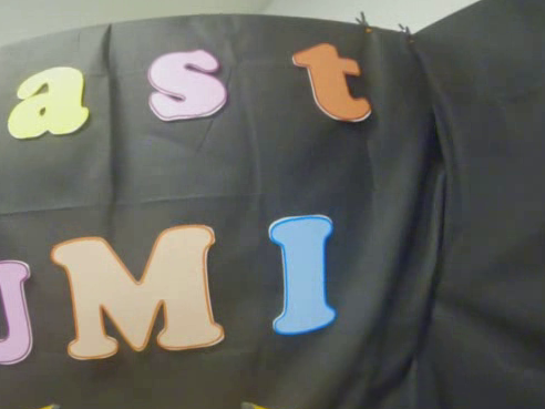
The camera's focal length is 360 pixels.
does the spot at [369, 204] sit closer to the lens than the spot at [93, 300] does
Return JSON. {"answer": false}
What's the distance to the spot at [95, 186] from the camera position, in inches? Return JSON. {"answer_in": 28.4}
The spot at [335, 43] is how far from the spot at [369, 204], in inches? Return JSON. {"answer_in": 21.3}
Give the depth of the spot at [172, 39] relative to the camera. (in inches) Return JSON. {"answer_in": 33.1}
What distance is the spot at [335, 43] from the camera at, in inches? Return JSON. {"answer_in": 38.1}
Checking: how far is the spot at [431, 177] from my camera right now, in inches? Return JSON. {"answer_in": 37.6}
